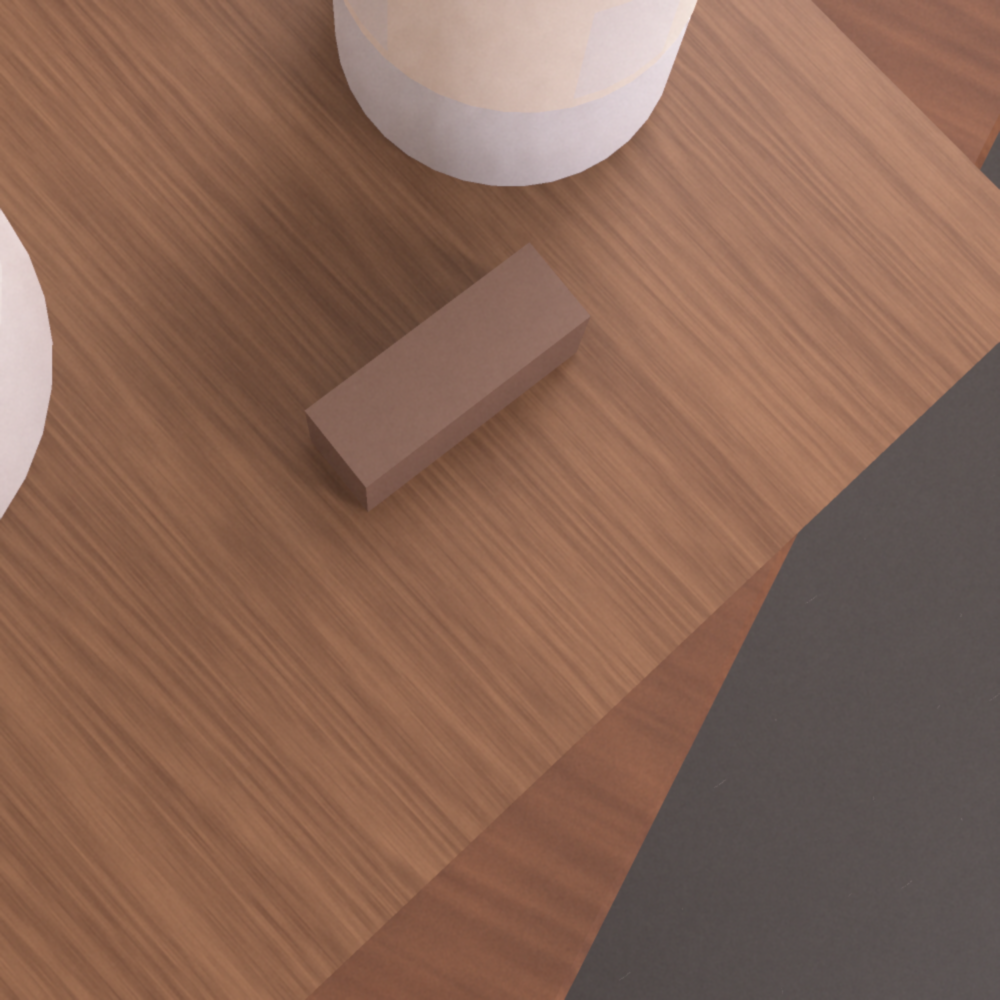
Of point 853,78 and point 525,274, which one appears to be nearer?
point 525,274

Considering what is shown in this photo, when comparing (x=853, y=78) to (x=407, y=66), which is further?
(x=853, y=78)

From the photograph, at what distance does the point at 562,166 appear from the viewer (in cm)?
37.1

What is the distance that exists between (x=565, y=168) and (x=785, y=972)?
1002 millimetres

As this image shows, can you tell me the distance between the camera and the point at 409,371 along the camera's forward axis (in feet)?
1.119

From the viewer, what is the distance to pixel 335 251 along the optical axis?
0.373 meters

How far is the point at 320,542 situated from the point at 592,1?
12.6 centimetres

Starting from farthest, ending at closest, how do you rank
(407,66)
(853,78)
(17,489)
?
(853,78)
(17,489)
(407,66)

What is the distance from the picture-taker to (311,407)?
33.9cm

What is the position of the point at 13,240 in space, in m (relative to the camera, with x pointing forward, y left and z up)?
(0.345, 0.097, 0.052)

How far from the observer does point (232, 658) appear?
1.165 feet

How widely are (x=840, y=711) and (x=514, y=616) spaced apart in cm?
98.4

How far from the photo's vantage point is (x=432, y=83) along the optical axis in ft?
1.099

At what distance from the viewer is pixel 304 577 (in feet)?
1.179

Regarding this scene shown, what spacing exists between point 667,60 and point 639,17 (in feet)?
0.141

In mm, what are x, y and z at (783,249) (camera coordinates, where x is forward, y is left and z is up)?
(379, -62, 55)

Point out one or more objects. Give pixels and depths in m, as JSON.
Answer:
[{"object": "block", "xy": [447, 376], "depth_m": 0.341}]

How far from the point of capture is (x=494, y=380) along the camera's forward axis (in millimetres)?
342
